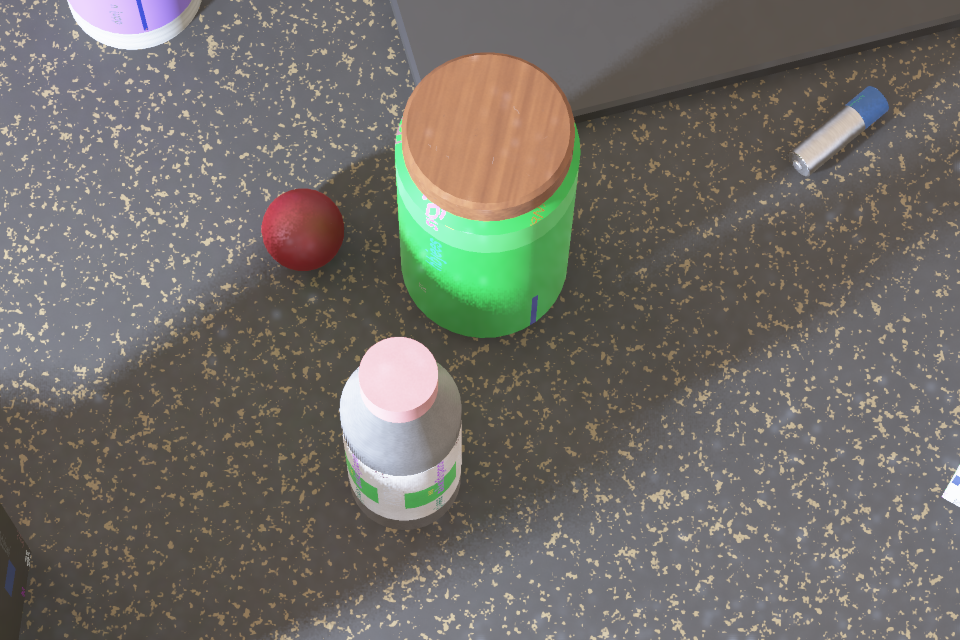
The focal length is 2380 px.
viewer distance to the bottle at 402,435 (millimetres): 914
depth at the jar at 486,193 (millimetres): 914
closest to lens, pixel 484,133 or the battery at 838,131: pixel 484,133
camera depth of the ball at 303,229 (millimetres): 1024
